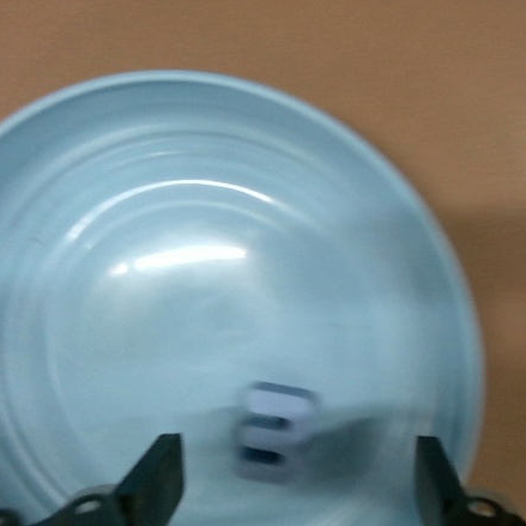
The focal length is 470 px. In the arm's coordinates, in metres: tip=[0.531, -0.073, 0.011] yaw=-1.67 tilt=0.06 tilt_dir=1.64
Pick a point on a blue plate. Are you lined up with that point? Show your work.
Blue plate: pixel (168, 240)
Where the gripper would land: (300, 460)
Gap right in the image ≈ -0.047 m
Gap up in the image ≈ 0.081 m
Image right, in the arm's axes = (cos(yaw), sin(yaw)) = (cos(-1.67), sin(-1.67)) = (-0.099, -0.995)
Image up, in the arm's axes = (-sin(yaw), cos(yaw)) = (0.995, -0.099)
Move = gap right · image right + gap up · image up = -0.047 · (-0.099, -0.995) + 0.081 · (0.995, -0.099) = (0.085, 0.039) m
Target = tip + move = (0.531, -0.073) + (0.085, 0.039) = (0.616, -0.034) m
Length of the move = √(0.085² + 0.039²) = 0.094 m
Lined up (within 0.02 m)? 0.094 ≥ 0.02, so no
